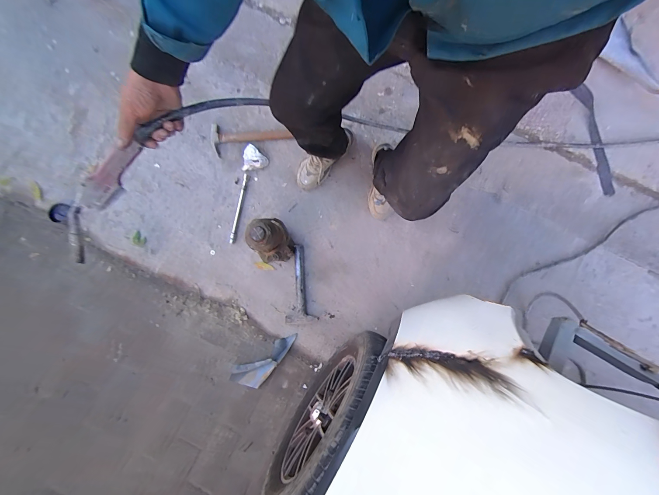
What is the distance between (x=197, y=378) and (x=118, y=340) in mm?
321

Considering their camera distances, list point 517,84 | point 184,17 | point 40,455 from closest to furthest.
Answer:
1. point 184,17
2. point 517,84
3. point 40,455

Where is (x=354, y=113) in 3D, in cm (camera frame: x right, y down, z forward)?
(9.7, -51.9, 114.6)

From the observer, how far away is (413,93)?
118.1cm

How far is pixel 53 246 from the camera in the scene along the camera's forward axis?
1.090 meters

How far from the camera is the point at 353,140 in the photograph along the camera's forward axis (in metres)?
1.139

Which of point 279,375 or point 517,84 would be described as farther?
point 279,375

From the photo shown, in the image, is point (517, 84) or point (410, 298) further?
point (410, 298)

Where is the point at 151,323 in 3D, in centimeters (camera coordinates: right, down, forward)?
(-64.5, 27.5, 107.5)

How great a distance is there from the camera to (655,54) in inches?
59.01

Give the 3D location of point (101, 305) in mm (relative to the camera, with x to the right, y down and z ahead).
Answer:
(-834, 212, 1082)

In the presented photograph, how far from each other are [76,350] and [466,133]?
136.0 cm

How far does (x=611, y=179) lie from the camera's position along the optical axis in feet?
3.825

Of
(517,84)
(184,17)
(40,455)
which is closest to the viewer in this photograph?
(184,17)

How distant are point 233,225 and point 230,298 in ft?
0.902

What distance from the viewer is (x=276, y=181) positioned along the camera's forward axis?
3.696 ft

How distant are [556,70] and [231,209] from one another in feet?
3.262

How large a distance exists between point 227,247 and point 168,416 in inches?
24.00

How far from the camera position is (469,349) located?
0.443 metres

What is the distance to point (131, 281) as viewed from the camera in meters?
1.116

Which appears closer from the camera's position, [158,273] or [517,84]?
[517,84]

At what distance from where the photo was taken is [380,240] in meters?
1.112

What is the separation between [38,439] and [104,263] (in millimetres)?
575
